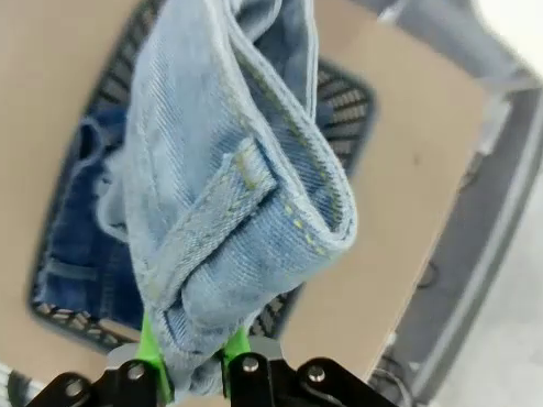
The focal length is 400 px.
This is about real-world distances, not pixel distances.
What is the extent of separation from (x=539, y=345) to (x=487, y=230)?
0.559 meters

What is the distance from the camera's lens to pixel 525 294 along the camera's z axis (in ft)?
4.274

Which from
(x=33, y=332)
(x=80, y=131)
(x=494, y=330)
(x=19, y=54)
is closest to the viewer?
(x=80, y=131)

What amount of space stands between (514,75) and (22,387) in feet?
3.775

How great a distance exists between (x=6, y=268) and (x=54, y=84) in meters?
0.224

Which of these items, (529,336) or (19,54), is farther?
(529,336)

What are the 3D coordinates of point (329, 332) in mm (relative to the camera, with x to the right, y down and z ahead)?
(72, 161, 477)

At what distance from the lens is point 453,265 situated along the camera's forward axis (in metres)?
1.521

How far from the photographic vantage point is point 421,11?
4.116 feet

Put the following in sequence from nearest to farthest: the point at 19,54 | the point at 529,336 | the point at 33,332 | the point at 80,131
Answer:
the point at 80,131 → the point at 19,54 → the point at 33,332 → the point at 529,336

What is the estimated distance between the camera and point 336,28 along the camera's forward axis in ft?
1.429

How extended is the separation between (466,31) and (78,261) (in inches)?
59.74

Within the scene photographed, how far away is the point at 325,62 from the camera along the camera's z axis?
1.024 feet

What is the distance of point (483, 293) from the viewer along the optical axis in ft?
4.961

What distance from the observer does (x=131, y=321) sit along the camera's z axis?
1.141 feet

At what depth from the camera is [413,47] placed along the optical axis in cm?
45.6

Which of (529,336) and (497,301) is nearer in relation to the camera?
(529,336)

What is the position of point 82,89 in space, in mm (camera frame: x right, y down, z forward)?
(-206, -126, 392)

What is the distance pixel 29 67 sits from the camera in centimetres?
37.6

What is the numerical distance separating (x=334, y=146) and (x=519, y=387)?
4.363 feet

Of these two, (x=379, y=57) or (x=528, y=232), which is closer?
(x=379, y=57)

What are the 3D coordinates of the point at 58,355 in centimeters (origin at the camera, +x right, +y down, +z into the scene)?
(-26.6, 18.7, 42.2)

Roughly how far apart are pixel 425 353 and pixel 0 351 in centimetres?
160.3
